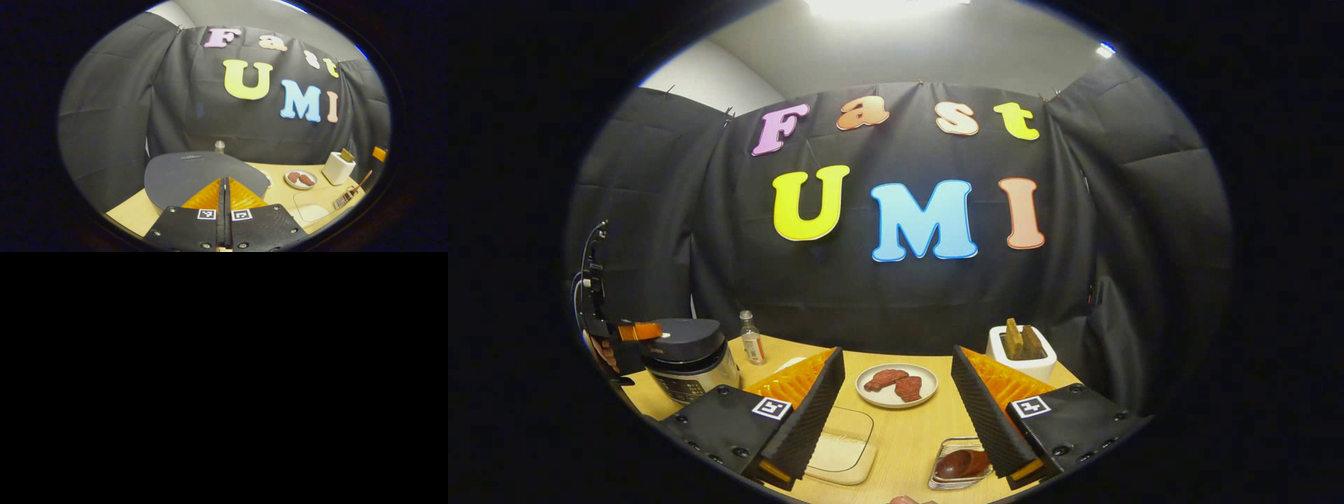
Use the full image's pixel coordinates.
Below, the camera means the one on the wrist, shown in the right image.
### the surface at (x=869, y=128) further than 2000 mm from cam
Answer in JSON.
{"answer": false}

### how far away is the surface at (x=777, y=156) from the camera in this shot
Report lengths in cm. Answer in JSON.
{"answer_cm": 77.2}

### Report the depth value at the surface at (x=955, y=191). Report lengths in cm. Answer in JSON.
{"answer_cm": 75.5}

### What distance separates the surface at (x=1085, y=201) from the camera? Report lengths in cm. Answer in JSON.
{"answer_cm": 63.5}

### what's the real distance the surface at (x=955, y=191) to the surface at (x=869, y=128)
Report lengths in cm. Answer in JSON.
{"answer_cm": 46.5}

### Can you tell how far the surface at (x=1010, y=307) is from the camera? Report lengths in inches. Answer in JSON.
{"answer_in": 28.9}

